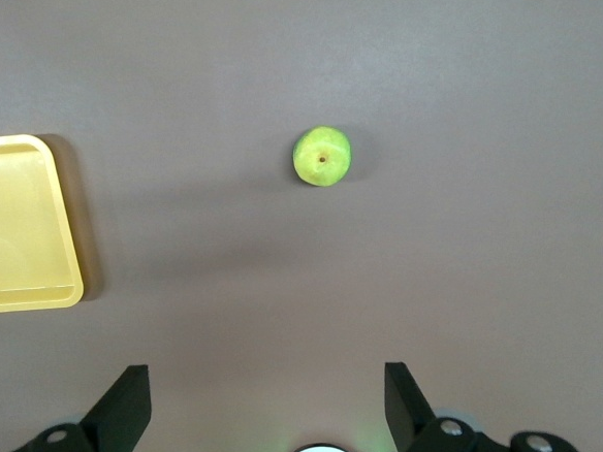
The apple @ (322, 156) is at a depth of 20 inches.
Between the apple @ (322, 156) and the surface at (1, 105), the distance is 18 inches.
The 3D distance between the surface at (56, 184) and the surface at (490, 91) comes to 24 inches.
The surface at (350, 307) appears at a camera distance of 25 inches.
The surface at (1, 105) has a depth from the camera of 22 inches.
